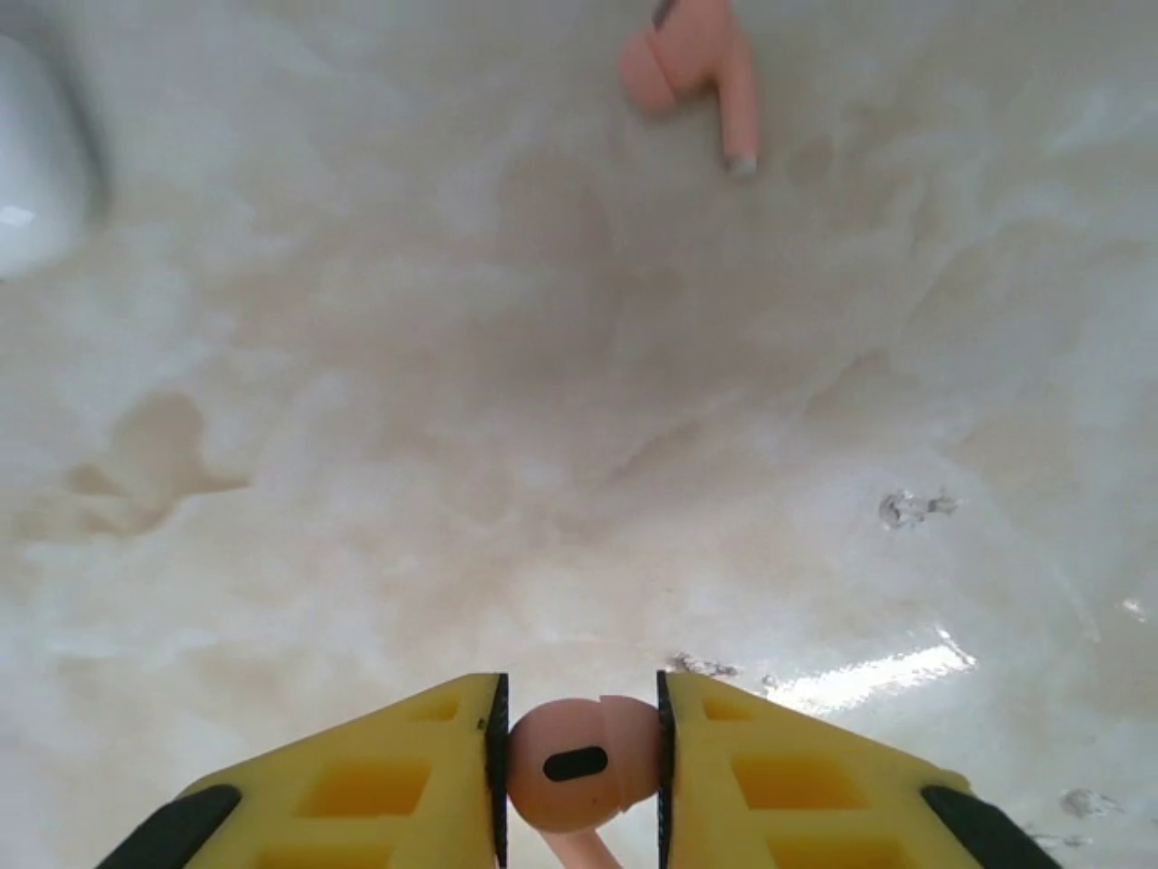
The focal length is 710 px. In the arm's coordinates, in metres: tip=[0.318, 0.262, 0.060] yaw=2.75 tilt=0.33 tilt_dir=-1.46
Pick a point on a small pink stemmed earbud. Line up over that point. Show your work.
Small pink stemmed earbud: pixel (576, 766)
Spot straight below the gripper: (584, 711)
Offset right in the image: about 0.000 m
Offset up in the image: about -0.001 m
Image right, in the arm's axes = (cos(yaw), sin(yaw)) = (cos(2.75), sin(2.75)) = (-0.924, 0.382)
Image up, in the arm's axes = (-sin(yaw), cos(yaw)) = (-0.382, -0.924)
Move = offset right * image right + offset up * image up = 0.000 * (-0.924, 0.382) + (-0.001) * (-0.382, -0.924) = (0.000, 0.001) m
Goal = tip + move = (0.318, 0.262) + (0.000, 0.001) = (0.318, 0.263) m
Length of the move = sqrt(0.000^2 + 0.001^2) = 0.001 m
Already lined up (within 0.02 m)? 0.001 < 0.02, so yes
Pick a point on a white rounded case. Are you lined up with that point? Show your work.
White rounded case: pixel (28, 152)
Spot straight below the gripper: (584, 711)
Offset right in the image: about -0.112 m
Offset up in the image: about 0.083 m
Image right, in the arm's axes = (cos(yaw), sin(yaw)) = (cos(2.75), sin(2.75)) = (-0.924, 0.382)
Image up, in the arm's axes = (-sin(yaw), cos(yaw)) = (-0.382, -0.924)
Move = offset right * image right + offset up * image up = -0.112 * (-0.924, 0.382) + 0.083 * (-0.382, -0.924) = (0.072, -0.119) m
Goal = tip + move = (0.318, 0.262) + (0.072, -0.119) = (0.390, 0.143) m
Length of the move = sqrt(0.072^2 + (-0.119)^2) = 0.139 m
Lined up (within 0.02 m)? 0.139 >= 0.02, so no
